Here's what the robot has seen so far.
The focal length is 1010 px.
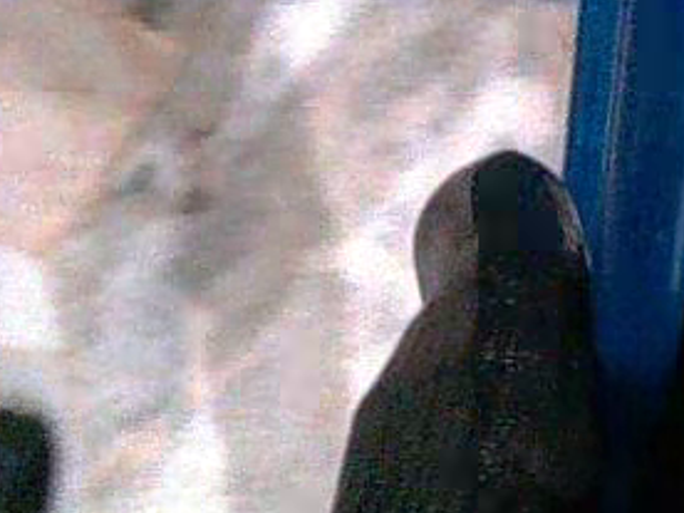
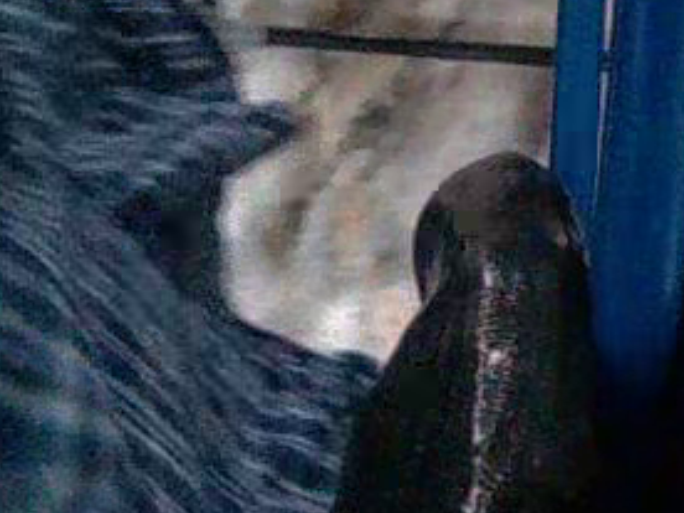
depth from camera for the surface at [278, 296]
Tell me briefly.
It's roughly 85.4 centimeters from the lens.
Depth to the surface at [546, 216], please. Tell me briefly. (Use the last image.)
It's about 7.3 centimeters away.
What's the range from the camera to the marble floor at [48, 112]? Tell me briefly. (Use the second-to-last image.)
81.9 centimeters, roughly.
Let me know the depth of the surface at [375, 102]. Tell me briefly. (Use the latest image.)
89.0 centimeters.
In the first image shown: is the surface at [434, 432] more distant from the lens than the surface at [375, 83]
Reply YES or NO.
NO
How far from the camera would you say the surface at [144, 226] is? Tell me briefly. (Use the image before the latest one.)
78.9 centimeters or so.
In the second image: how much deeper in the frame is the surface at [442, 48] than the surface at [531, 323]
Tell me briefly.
82.6 centimeters.
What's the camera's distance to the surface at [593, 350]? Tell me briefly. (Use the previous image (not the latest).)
The depth is 6.7 centimeters.
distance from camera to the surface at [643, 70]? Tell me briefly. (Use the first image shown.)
It's roughly 6.3 centimeters from the lens.
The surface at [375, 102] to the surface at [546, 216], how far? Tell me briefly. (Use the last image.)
I get 82.8 centimeters.
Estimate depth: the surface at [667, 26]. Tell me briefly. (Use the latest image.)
Roughly 5.9 centimeters from the viewpoint.
